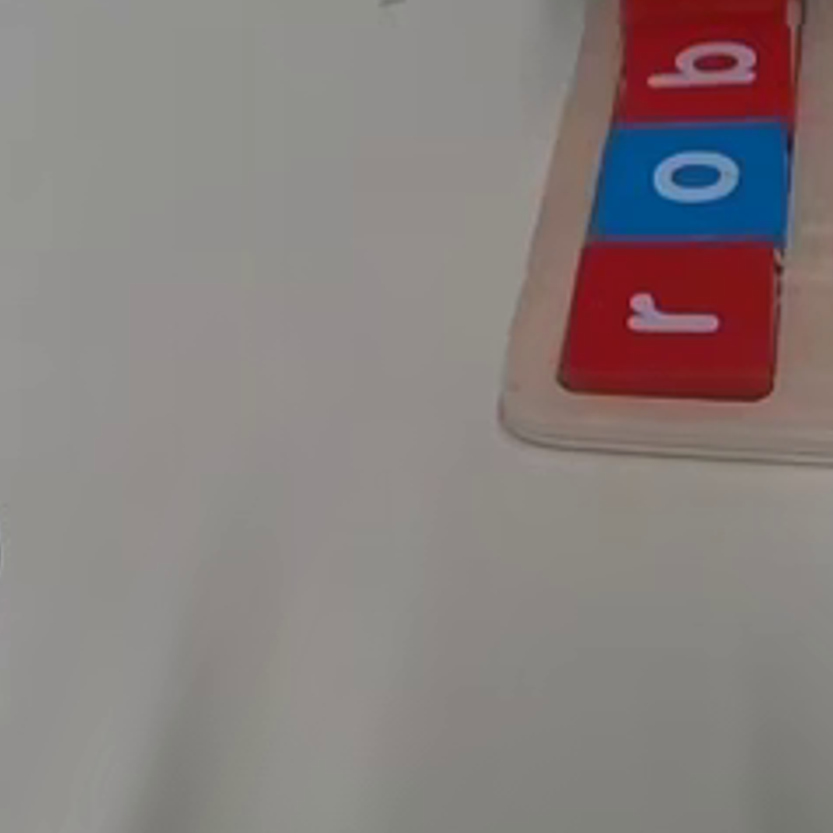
### quick one: x, y, z of the blue tile from the camera in cm? axes x right, y down, z forward.
(5.3, -3.9, 22.1)

